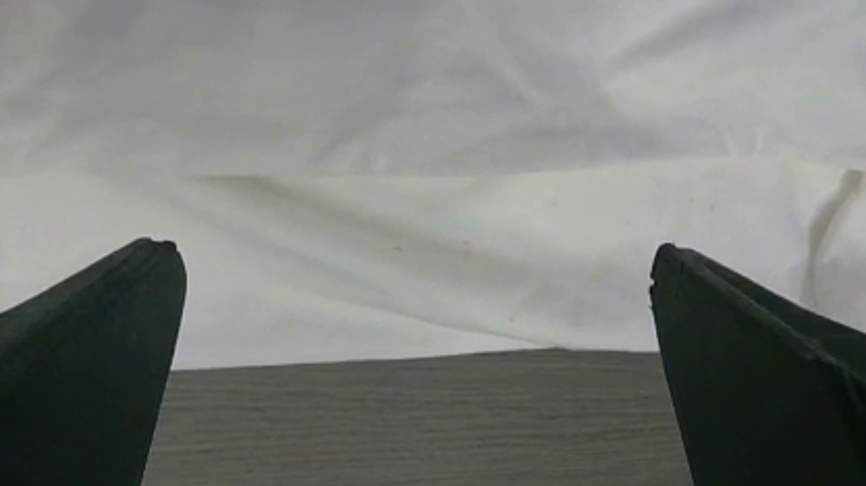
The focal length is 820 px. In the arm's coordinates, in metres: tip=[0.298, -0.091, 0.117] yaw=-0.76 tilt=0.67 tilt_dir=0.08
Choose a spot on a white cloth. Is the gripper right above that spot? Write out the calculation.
White cloth: at (314, 268)
Where the gripper would land: (251, 97)
Gap right in the picture ≈ 0.015 m
Gap up in the picture ≈ -0.061 m
Picture right, in the arm's axes = (cos(yaw), sin(yaw)) = (cos(-0.76), sin(-0.76)) = (0.725, -0.689)
Picture up, in the arm's axes = (-sin(yaw), cos(yaw)) = (0.689, 0.725)
Move = gap right × picture right + gap up × picture up = 0.015 × (0.725, -0.689) + (-0.061) × (0.689, 0.725) = (-0.031, -0.055) m
New position = tip + move = (0.298, -0.091) + (-0.031, -0.055) = (0.267, -0.146) m
Length of the move = √((-0.031)² + (-0.055)²) = 0.063 m
Lined up (within 0.02 m)? 0.063 ≥ 0.02, so no
